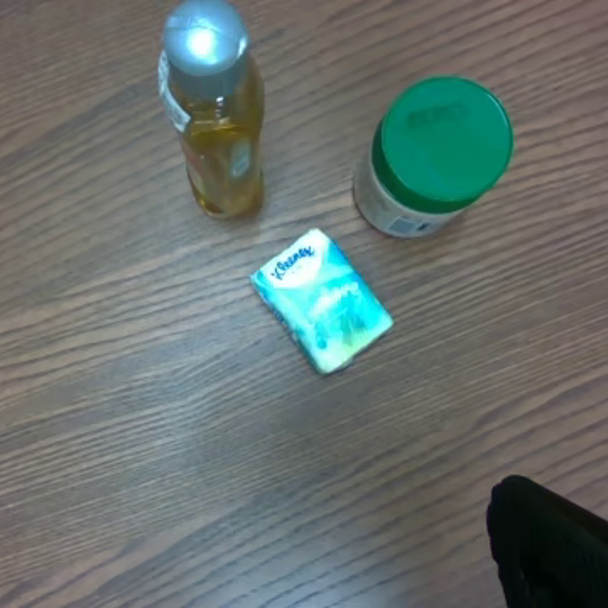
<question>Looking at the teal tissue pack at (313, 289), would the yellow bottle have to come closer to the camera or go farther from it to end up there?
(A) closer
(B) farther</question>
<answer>B</answer>
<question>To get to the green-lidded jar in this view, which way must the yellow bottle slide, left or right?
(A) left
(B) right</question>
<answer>B</answer>
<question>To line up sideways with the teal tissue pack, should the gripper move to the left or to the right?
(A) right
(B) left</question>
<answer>A</answer>
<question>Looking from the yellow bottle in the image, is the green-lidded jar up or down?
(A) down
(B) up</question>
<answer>A</answer>
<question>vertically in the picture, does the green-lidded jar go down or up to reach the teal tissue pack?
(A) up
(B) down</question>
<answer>B</answer>
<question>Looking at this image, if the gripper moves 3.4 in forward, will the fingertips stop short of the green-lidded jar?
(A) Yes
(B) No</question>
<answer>A</answer>
